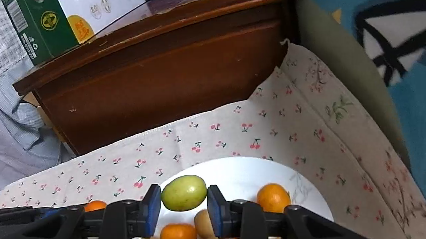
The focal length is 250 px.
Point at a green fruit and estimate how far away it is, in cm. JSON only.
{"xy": [183, 197], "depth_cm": 14.0}
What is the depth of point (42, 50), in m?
0.34
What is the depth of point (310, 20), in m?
0.25
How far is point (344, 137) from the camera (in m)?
0.20
